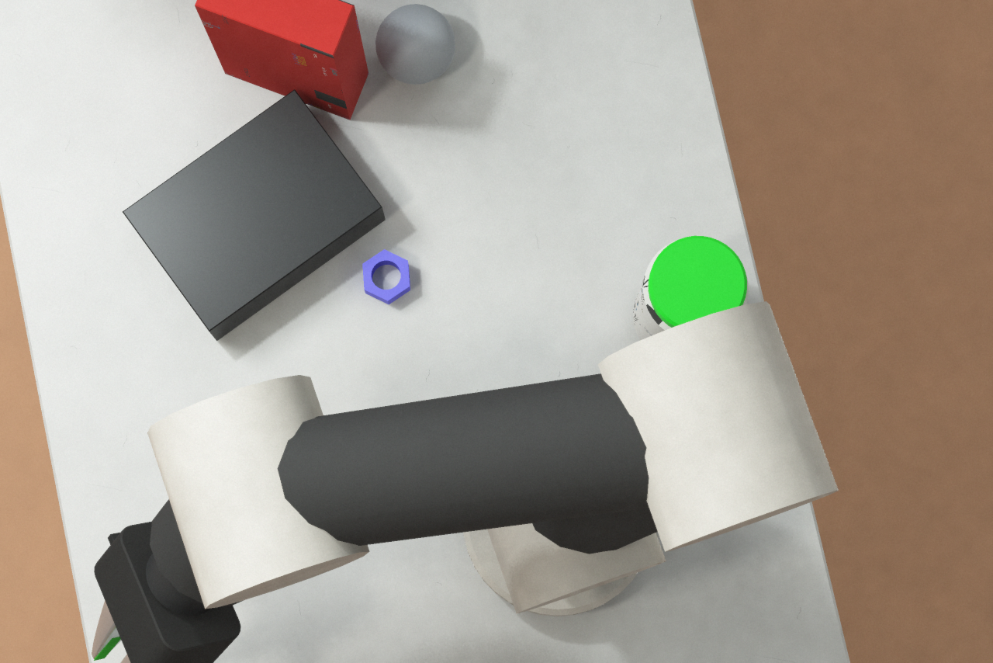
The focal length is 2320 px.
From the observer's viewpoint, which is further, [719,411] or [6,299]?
[6,299]

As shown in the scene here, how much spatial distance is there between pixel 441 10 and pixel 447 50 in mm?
60

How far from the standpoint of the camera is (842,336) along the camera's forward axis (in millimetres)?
2424

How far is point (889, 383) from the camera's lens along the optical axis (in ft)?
7.929

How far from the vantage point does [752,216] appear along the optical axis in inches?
96.18

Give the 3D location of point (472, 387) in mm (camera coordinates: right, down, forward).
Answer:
(-17, 40, 1640)

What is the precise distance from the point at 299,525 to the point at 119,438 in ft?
1.184

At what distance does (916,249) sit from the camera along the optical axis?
7.998 feet

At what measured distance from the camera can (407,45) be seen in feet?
5.313

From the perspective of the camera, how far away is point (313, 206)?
1.611 metres

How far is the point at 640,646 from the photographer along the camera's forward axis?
63.50 inches

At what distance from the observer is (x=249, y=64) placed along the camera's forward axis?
5.293 ft

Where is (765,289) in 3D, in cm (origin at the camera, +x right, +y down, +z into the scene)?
(28.2, -4.4, 243.2)

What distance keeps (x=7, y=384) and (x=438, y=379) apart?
90.7cm

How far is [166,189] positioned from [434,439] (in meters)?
0.412

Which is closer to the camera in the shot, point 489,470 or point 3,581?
point 489,470

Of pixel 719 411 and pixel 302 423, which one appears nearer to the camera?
pixel 719 411
